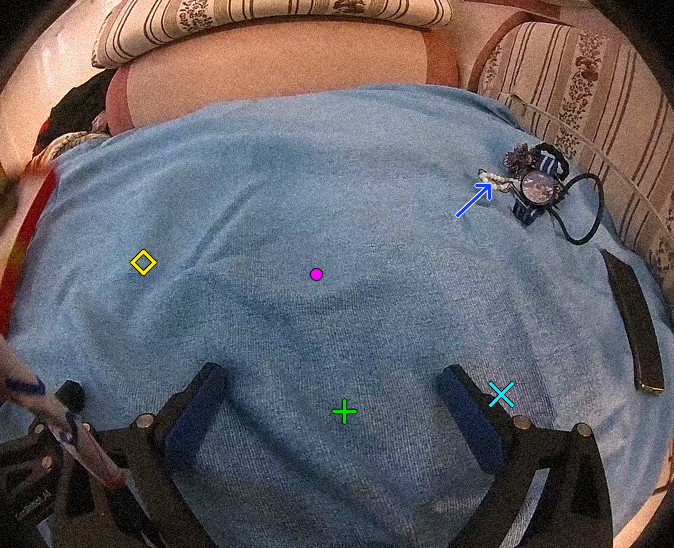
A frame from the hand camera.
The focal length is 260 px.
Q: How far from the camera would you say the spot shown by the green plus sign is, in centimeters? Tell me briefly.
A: Estimated at 9.2 cm.
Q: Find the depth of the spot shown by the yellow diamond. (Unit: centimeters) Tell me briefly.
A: I'd say 13.4 cm.
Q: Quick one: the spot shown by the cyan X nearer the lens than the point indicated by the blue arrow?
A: Yes.
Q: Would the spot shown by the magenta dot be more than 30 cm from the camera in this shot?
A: No.
